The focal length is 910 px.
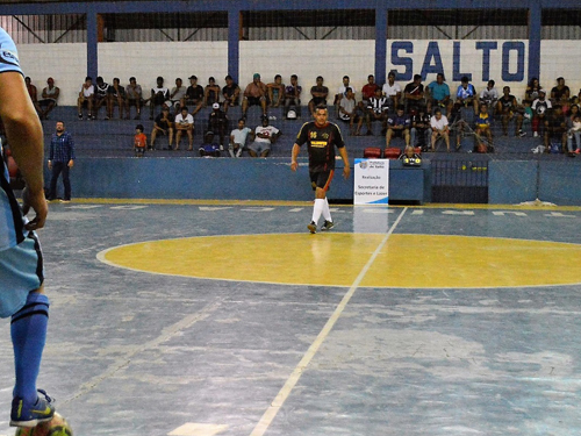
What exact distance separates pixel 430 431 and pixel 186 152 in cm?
2439

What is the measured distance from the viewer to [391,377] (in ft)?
18.6

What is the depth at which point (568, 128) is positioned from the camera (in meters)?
27.6

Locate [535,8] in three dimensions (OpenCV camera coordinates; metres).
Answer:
(8.22, -7.06, 31.50)

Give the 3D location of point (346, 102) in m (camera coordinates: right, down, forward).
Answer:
(1.82, -3.75, 29.92)

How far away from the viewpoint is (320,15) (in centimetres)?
3305

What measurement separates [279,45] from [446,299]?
961 inches

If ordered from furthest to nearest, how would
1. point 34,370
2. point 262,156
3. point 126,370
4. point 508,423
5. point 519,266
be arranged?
point 262,156
point 519,266
point 126,370
point 508,423
point 34,370

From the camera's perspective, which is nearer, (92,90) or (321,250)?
(321,250)

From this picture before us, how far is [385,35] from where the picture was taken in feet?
104

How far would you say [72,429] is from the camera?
4480 mm

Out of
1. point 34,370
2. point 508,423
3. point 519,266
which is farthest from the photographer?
point 519,266

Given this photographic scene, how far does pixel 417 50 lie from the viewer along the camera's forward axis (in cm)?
3191

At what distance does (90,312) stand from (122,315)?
1.12ft

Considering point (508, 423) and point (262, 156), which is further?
point (262, 156)

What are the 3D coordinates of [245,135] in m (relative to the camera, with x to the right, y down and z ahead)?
(-1.37, -2.51, 27.62)

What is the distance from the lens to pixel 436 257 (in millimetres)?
12102

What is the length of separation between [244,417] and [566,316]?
4.09 m

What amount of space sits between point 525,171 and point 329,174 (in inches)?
418

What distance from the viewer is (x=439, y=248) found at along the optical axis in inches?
524

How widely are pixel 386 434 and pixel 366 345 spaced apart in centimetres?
209

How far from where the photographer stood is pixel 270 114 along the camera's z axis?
30156 millimetres
